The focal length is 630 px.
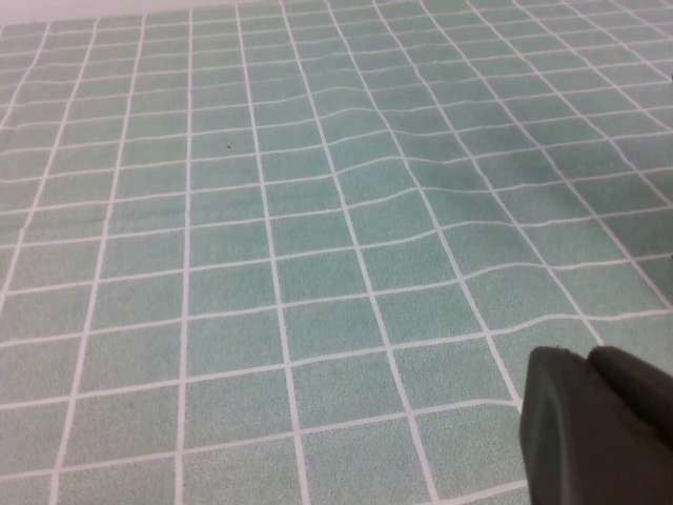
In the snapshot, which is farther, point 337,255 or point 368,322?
point 337,255

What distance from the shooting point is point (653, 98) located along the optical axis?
46.0cm

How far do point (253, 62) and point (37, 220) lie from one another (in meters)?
0.25

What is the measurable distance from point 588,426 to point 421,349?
195 mm

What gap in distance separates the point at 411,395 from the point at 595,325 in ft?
0.31

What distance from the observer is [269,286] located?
315 millimetres

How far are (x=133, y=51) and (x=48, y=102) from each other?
11.1cm

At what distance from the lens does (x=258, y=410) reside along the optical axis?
0.841 ft

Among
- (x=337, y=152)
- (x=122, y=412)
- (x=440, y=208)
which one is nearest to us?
(x=122, y=412)

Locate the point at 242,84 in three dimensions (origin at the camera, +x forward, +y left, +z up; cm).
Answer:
(50.9, 7.2, 14.1)

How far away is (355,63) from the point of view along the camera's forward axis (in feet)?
1.73

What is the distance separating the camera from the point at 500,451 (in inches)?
9.38

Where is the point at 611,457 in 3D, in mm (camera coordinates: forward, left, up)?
(77, -33, -24)

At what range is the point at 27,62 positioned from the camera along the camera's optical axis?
0.57m

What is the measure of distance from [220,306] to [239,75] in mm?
279

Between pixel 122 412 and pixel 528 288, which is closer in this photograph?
pixel 122 412

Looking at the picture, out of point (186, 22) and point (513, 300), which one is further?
point (186, 22)

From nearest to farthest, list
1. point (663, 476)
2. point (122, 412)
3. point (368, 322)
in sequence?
point (663, 476)
point (122, 412)
point (368, 322)

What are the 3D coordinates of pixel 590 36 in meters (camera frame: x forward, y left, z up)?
(0.553, -0.222, 0.194)

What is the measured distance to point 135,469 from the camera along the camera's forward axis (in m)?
0.24

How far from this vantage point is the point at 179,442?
0.25 m

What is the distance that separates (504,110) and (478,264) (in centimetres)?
17.9

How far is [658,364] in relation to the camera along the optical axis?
26.8 centimetres
